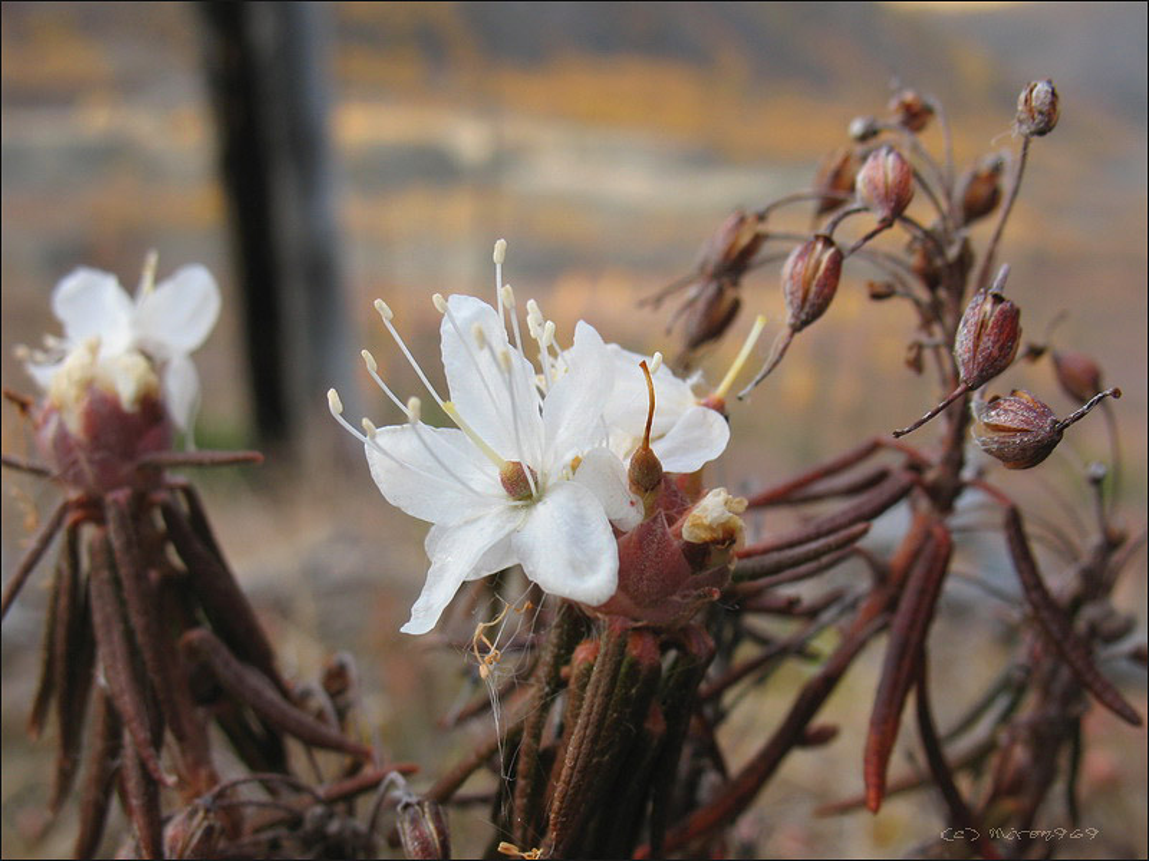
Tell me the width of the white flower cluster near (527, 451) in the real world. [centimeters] ~1.4 cm.
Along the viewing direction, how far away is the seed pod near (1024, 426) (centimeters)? ~6.0 cm.
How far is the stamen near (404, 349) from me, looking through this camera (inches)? ~2.5 in.
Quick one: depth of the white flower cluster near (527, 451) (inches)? ~2.4 in.
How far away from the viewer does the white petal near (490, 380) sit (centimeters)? ~6.1 cm.
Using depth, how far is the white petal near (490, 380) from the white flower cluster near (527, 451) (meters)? ~0.003 m.
